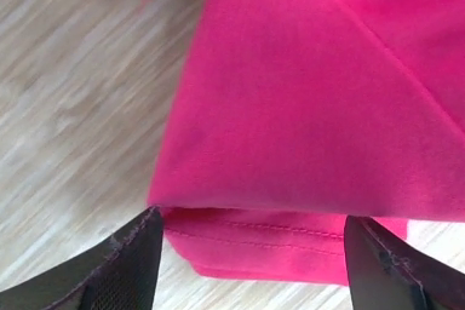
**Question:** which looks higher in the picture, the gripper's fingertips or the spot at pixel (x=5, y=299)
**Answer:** The gripper's fingertips are higher in the picture.

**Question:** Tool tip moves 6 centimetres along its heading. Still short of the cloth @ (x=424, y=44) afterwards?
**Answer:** No

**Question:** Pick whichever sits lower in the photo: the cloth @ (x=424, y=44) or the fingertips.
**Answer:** The fingertips are lower in the photo.

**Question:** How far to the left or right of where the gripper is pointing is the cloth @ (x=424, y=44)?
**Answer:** About 0.052 metres to the right.

